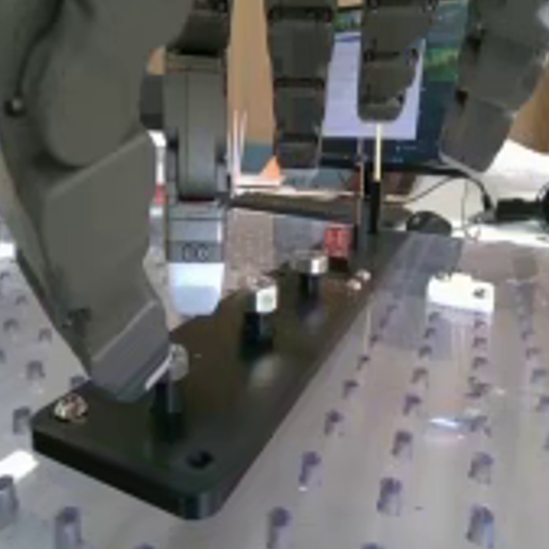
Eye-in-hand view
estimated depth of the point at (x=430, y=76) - 107 centimetres
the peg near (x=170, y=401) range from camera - 15 centimetres
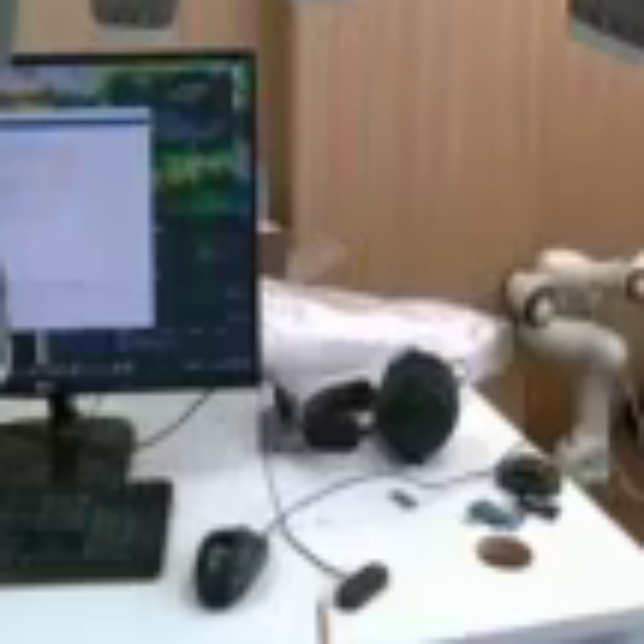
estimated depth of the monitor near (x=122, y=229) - 101 centimetres
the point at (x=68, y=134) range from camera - 99 centimetres
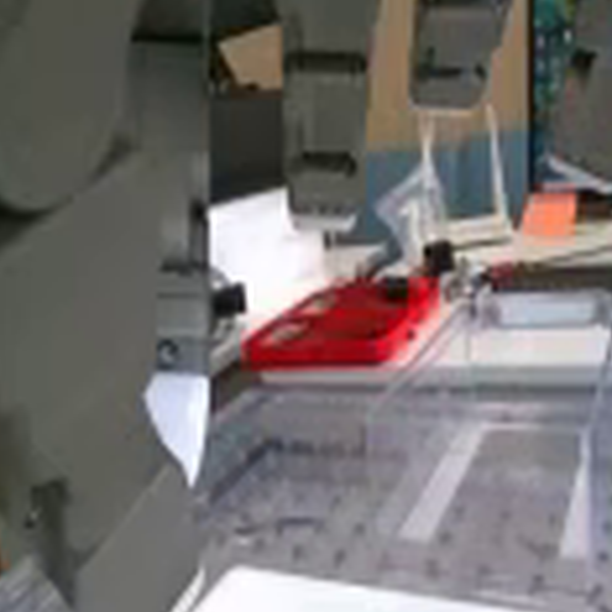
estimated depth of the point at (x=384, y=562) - 34 centimetres
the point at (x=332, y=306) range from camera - 106 centimetres
